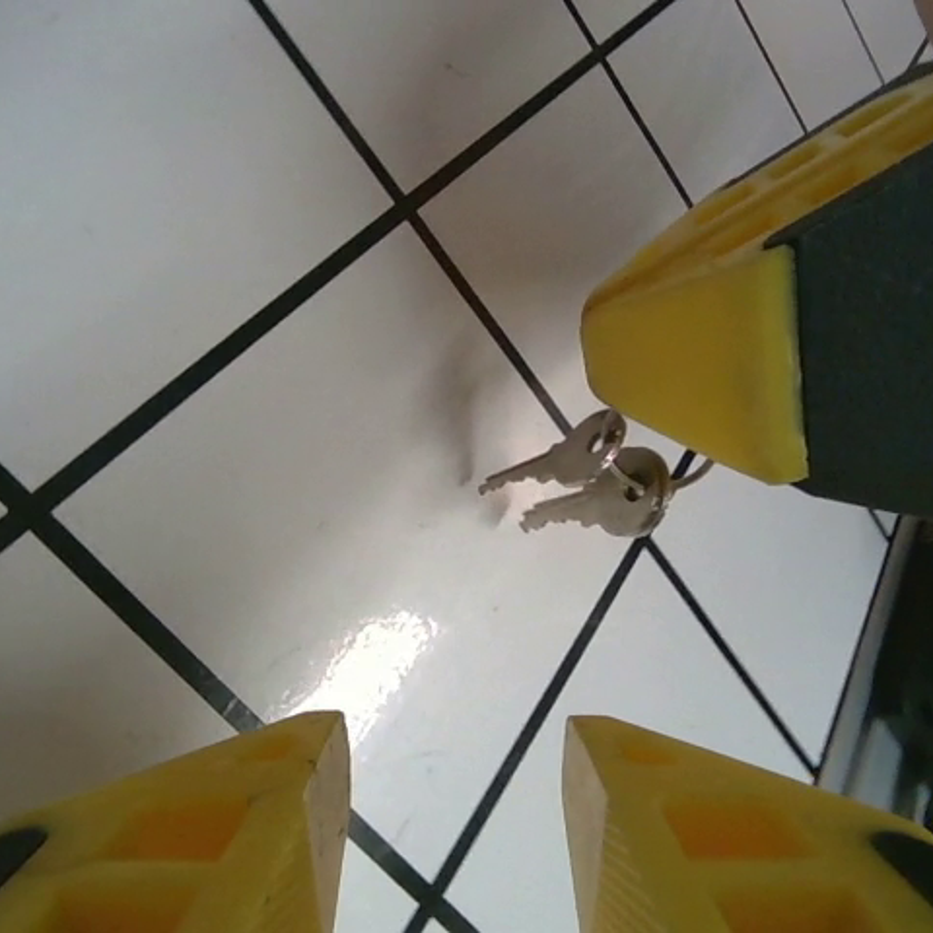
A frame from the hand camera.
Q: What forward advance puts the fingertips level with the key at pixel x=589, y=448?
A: 2.3 in
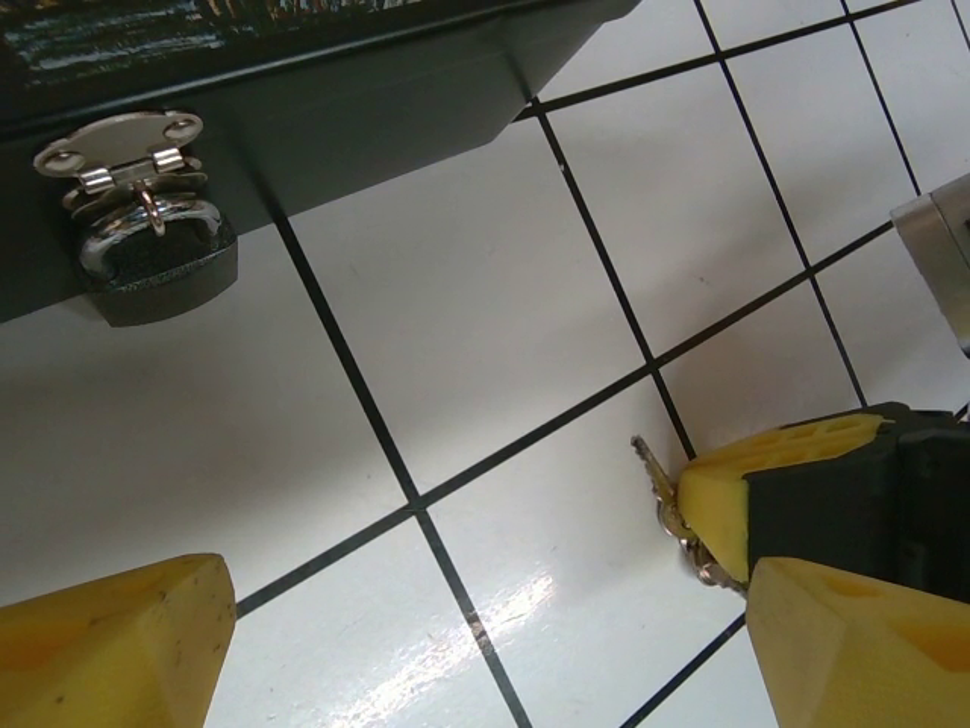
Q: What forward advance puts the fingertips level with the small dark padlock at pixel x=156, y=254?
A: 2.0 in
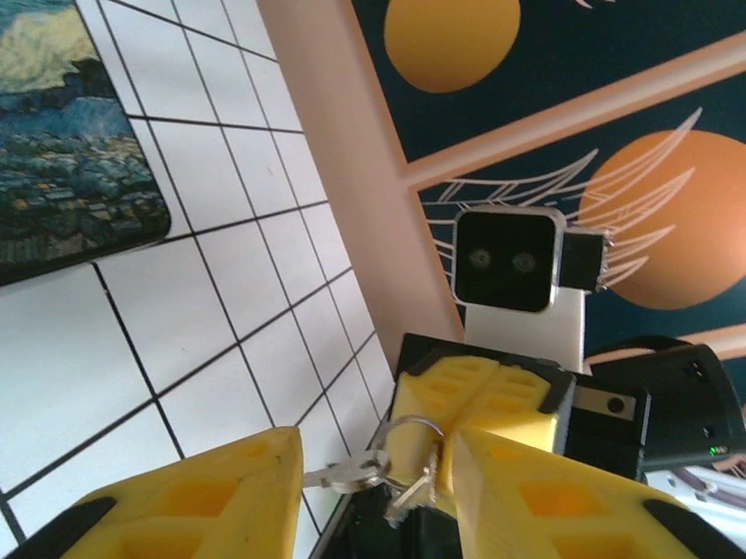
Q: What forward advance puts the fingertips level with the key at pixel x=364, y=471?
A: 0.9 in
